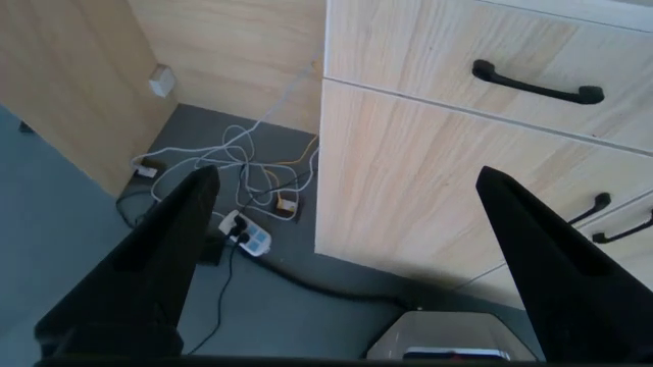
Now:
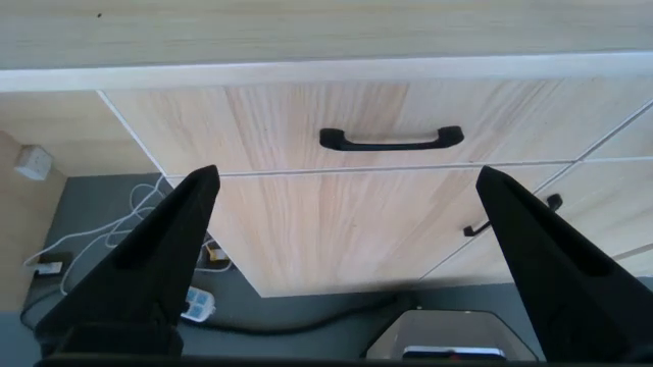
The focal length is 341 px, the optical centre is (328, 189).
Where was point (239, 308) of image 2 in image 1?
[290, 256]
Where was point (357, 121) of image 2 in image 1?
[511, 59]
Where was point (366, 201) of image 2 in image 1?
[473, 156]
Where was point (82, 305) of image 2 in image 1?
on the gripper
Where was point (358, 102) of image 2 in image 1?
[524, 37]
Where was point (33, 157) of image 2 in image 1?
[163, 75]
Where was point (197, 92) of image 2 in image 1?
out of view
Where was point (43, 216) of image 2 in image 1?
[153, 127]
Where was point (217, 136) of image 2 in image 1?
[390, 43]
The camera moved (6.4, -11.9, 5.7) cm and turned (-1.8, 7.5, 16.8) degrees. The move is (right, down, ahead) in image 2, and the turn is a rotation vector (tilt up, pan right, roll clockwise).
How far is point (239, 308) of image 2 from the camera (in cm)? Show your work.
In image 1: (290, 256)
Lens distortion: small
With the camera's turn undone = (290, 256) rotated by (1.8, -7.5, -16.8) degrees = (265, 261)
Disparity in y = 261 - 308 = -47 px
Pixels from centre = 261 - 189 = 72 px
Depth = (focal length · move down - pixels from centre · move ahead) / disparity = (341 · (-11.9) - 72 · 5.7) / (-47) = (-4057.9 - 410.4) / (-47) = -4468.3 / (-47) = 95.1 cm
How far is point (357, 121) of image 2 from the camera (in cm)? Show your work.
In image 1: (511, 59)
Lens distortion: small
With the camera's turn undone = (511, 59) rotated by (1.8, -7.5, -16.8) degrees = (416, 14)
Disparity in y = 14 - 121 = -107 px
Pixels from centre = 14 - 189 = -175 px
Depth = (focal length · move down - pixels from centre · move ahead) / disparity = (341 · (-11.9) - (-175) · 5.7) / (-107) = (-4057.9 - (-997.5)) / (-107) = -3060.4 / (-107) = 28.6 cm
